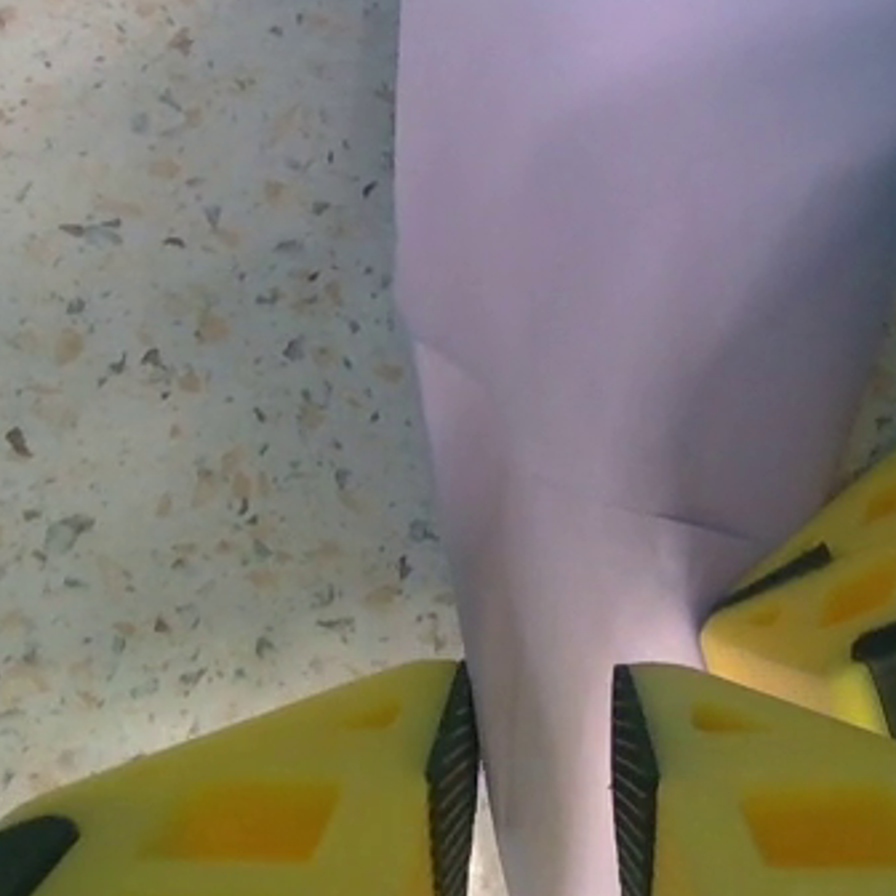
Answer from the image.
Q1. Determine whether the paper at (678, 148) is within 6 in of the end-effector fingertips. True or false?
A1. True.

